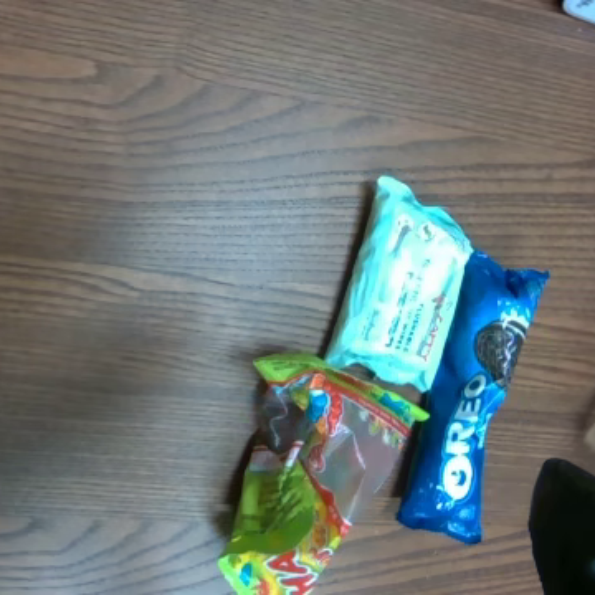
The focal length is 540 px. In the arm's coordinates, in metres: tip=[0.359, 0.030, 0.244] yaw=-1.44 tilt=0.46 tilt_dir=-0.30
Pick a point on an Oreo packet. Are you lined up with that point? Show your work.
Oreo packet: pixel (501, 290)
Spot straight below the gripper: (159, 336)
Gap right in the picture ≈ 0.215 m
Gap up in the picture ≈ 0.031 m
Picture right, in the arm's axes = (cos(yaw), sin(yaw)) = (cos(-1.44), sin(-1.44)) = (0.130, -0.991)
Picture up, in the arm's axes = (-sin(yaw), cos(yaw)) = (0.991, 0.130)
Move = gap right · picture right + gap up · picture up = 0.215 · (0.130, -0.991) + 0.031 · (0.991, 0.130) = (0.059, -0.209) m
Goal = tip + move = (0.359, 0.030) + (0.059, -0.209) = (0.418, -0.179) m
Length of the move = √(0.059² + (-0.209)²) = 0.217 m
Lined up (within 0.02 m)? 0.217 ≥ 0.02, so no
